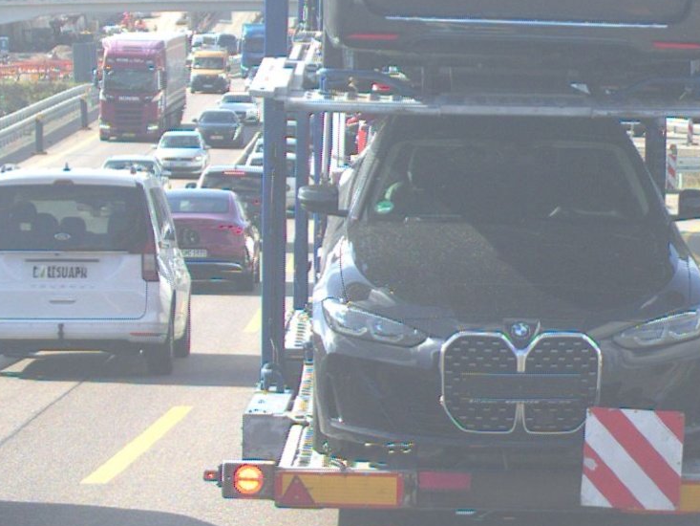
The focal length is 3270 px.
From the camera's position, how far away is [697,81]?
15.1 meters

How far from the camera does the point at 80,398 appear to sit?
25601 mm

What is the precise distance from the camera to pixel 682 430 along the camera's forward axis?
13.8m

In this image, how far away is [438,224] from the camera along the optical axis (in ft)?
48.6

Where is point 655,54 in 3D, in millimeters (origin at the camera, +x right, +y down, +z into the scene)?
(1359, -925, 14539)

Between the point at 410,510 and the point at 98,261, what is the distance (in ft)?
45.8

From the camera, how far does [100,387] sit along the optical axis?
1058 inches

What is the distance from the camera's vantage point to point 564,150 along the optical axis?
16.0m

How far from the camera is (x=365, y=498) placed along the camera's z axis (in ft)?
46.5

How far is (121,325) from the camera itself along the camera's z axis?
28.0 metres

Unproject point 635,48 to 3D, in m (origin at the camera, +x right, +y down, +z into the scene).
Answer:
(1.27, -0.94, 14.49)

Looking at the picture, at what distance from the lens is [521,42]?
47.8 ft

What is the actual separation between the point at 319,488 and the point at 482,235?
1414 millimetres

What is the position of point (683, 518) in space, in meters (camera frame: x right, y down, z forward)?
(1.41, 1.08, 13.83)
